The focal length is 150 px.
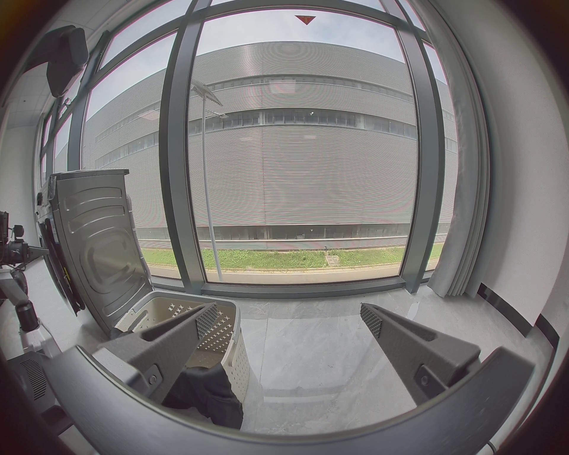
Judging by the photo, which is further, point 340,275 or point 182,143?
point 340,275

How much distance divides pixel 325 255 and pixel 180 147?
105.3 cm

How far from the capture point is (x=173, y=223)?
698 mm

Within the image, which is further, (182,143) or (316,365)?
(182,143)

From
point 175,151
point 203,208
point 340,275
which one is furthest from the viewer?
point 340,275

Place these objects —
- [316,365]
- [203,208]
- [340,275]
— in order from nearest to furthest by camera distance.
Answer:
[316,365] < [203,208] < [340,275]

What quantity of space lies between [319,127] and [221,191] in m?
0.634

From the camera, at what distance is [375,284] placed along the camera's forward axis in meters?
0.926

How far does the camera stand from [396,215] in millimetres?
850

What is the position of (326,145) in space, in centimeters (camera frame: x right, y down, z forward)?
(22.1, -43.0, 73.9)

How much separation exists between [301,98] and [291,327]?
3.911ft

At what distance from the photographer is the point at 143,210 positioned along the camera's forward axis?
0.832 m

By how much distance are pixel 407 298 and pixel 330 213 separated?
2.588 ft

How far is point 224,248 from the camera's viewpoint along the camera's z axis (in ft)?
2.991

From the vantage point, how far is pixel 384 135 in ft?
2.330

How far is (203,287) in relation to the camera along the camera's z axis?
92.5 cm

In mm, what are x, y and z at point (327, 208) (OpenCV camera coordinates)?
(237, -102, 841)

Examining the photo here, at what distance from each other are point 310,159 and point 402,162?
0.582 metres

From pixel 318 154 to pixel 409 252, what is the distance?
2.943 feet

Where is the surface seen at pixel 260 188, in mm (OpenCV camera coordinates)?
(-128, -206, 806)

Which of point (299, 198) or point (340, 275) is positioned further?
point (340, 275)

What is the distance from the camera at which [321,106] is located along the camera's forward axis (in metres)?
0.671

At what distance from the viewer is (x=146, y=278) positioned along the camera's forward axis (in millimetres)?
632
